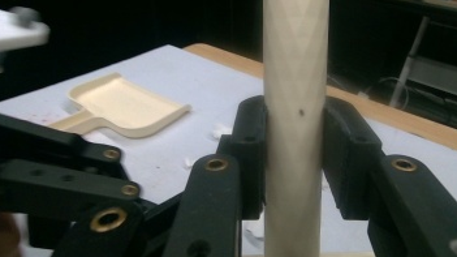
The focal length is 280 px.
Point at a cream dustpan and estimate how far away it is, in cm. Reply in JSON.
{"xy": [117, 106], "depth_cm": 43.4}
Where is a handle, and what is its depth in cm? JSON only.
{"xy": [81, 121], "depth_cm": 36.6}
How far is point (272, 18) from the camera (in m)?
0.09
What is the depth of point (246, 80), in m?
0.54
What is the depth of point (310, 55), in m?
0.09
